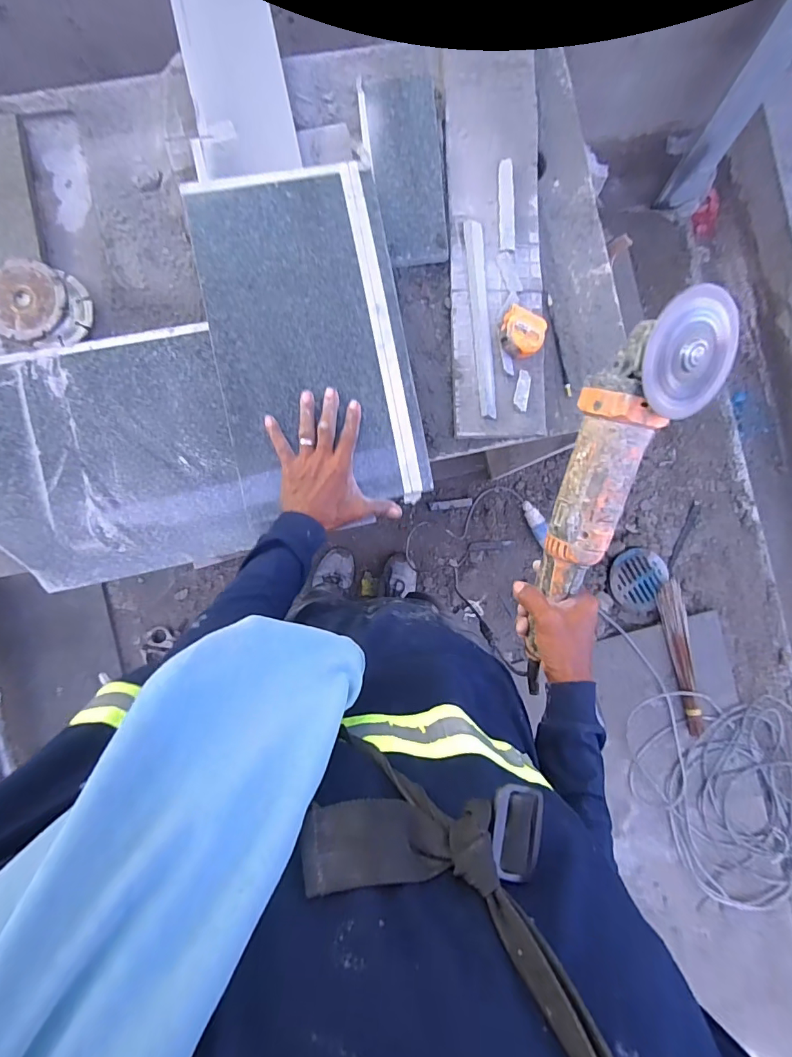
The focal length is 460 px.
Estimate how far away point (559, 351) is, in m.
0.67
